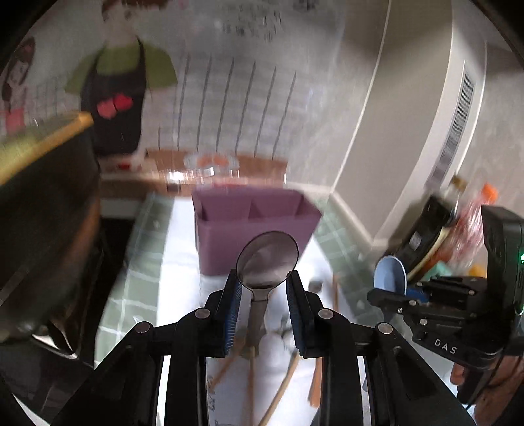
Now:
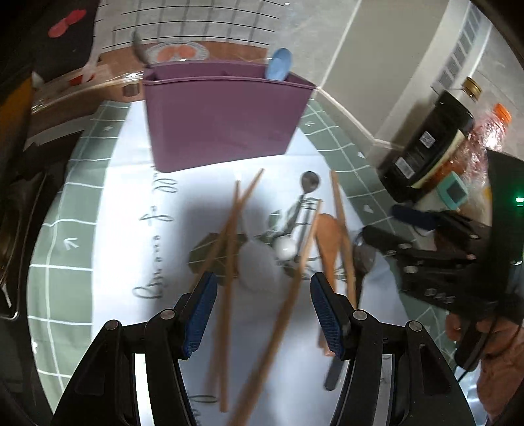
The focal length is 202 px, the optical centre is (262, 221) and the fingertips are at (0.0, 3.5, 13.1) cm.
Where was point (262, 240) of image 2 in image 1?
[277, 333]
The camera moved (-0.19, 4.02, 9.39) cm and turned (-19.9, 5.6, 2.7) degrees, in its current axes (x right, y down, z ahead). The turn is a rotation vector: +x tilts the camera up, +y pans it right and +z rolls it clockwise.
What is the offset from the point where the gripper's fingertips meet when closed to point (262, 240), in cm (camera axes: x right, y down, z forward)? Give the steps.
In image 1: (277, 333)
Lens distortion: too large to triangulate
Estimated depth ≈ 18.8 cm
Right of the camera = (x − centre x) × depth ÷ focal length = (262 − 262) × 18.8 ÷ 202 = 0.0 cm
Down from the camera = (y − centre y) × depth ÷ focal length = (240 − 221) × 18.8 ÷ 202 = 1.8 cm
From the fingertips = (right, down, depth) − fingertips = (0.0, 1.8, 18.8) − (0.0, 3.5, 13.1) = (0.0, -1.7, 5.7) cm
Is that point where the fingertips would close? no
